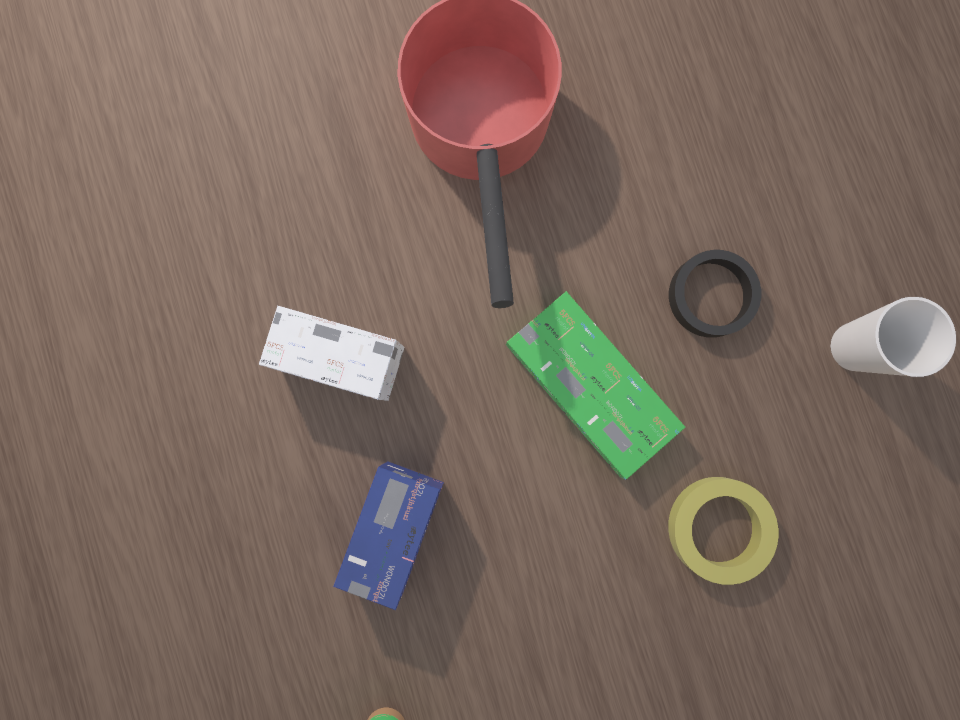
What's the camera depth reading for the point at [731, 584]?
27.2 inches
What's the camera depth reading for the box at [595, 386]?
27.6 inches
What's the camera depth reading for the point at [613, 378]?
27.6 inches
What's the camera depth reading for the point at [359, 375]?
25.9 inches
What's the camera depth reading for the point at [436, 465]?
28.5 inches
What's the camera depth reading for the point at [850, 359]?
27.5 inches
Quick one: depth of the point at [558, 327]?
27.8 inches
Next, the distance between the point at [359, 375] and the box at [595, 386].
10.0 inches
